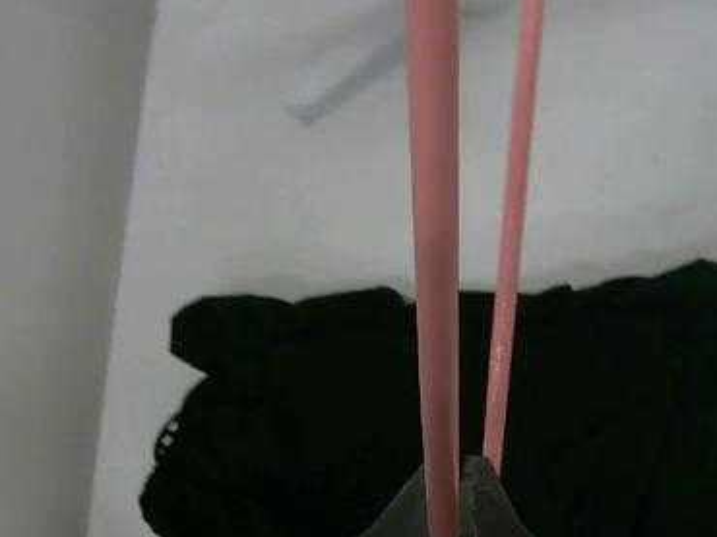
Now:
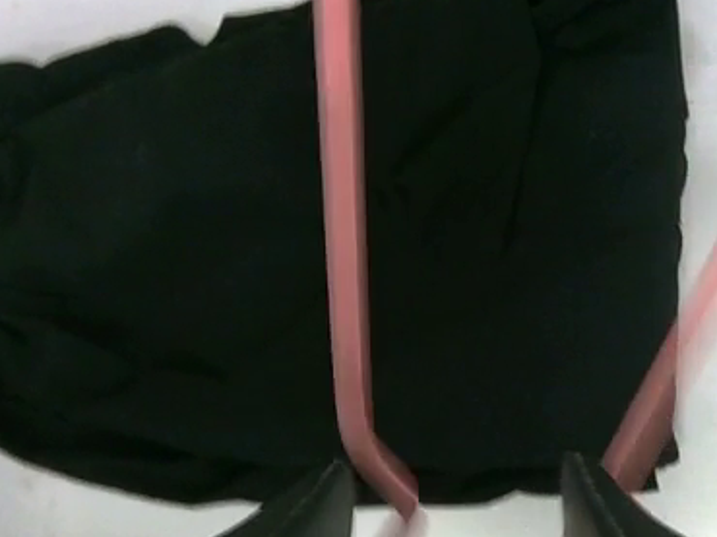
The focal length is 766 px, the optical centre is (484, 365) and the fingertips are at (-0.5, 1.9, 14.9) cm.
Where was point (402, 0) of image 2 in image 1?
[563, 328]
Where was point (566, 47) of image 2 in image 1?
[699, 390]
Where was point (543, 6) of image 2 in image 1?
[681, 356]
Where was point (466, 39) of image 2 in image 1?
[614, 370]
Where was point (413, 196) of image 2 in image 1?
[558, 490]
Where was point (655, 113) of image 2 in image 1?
out of view
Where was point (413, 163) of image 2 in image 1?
[558, 463]
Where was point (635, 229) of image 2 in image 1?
out of view
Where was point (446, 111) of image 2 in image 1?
[592, 423]
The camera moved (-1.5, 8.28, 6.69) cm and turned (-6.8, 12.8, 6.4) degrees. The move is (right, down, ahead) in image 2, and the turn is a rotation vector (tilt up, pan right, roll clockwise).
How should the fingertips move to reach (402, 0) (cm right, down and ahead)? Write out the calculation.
Same point in image 1: (563, 328)
Lens distortion: small
With the camera's turn undone = (563, 328) rotated by (6.8, -12.8, -6.4) degrees = (381, 236)
Shift in y = 236 - 0 = 236 px
Pixels from centre = 236 - 365 = -129 px
Depth = (focal length × move down - pixels from centre × move ahead) / shift = (766 × 8.28 - (-129) × 6.69) / 236 = (6342.48 - (-863.01)) / 236 = 7205.49 / 236 = 30.5 cm
Right of the camera = (x - centre x) × depth / focal length = (402 - 484) × 30.5 / 766 = -3.3 cm
Down from the camera = (y - centre y) × depth / focal length = (0 - 365) × 30.5 / 766 = -14.5 cm
Offset = (right, down, depth) - fingertips = (-3.3, -14.5, 30.5) - (-0.5, 1.9, 14.9) = (-2.8, -16.4, 15.6) cm
Would the fingertips close on that exact spot? no
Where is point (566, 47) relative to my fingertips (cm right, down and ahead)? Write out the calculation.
Same point in image 1: (699, 390)
Lens distortion: small
With the camera's turn undone = (699, 390) rotated by (6.8, -12.8, -6.4) degrees = (520, 285)
Shift in y = 285 - 47 = 238 px
Pixels from centre = 285 - 365 = -80 px
Depth = (focal length × move down - pixels from centre × move ahead) / shift = (766 × 8.28 - (-80) × 6.69) / 238 = (6342.48 - (-535.2)) / 238 = 6877.68 / 238 = 28.9 cm
Right of the camera = (x - centre x) × depth / focal length = (566 - 484) × 28.9 / 766 = 3.1 cm
Down from the camera = (y - centre y) × depth / focal length = (47 - 365) × 28.9 / 766 = -12.0 cm
Offset = (right, down, depth) - fingertips = (3.1, -12.0, 28.9) - (-0.5, 1.9, 14.9) = (3.6, -13.9, 14.0) cm
Would the fingertips close on that exact spot? no
